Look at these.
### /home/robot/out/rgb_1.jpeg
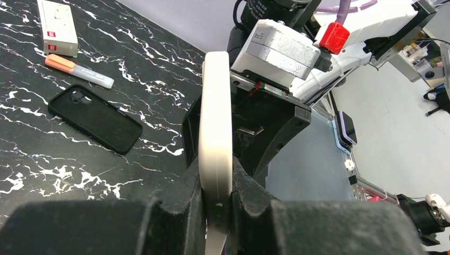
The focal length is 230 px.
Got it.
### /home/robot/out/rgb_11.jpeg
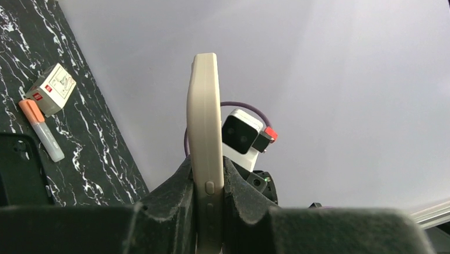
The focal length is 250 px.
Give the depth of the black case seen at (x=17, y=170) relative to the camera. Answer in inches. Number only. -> 13.7
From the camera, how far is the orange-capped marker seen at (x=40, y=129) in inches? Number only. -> 16.3
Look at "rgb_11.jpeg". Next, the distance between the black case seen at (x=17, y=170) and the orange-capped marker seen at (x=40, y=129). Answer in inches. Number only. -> 3.5
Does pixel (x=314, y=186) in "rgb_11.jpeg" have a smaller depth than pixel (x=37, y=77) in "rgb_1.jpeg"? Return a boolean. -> False
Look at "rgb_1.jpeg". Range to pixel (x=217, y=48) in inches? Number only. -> 29.1
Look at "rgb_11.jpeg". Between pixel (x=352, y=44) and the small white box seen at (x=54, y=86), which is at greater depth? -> pixel (x=352, y=44)
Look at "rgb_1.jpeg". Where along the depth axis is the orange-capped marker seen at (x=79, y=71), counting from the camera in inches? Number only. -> 17.1
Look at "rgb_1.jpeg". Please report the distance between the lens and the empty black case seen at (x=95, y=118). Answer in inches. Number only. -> 16.3
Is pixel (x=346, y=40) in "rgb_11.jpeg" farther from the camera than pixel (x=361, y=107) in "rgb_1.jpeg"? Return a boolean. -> False
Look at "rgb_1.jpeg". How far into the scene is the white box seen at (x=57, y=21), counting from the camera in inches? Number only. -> 17.3
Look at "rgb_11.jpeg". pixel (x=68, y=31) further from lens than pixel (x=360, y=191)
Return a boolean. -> False
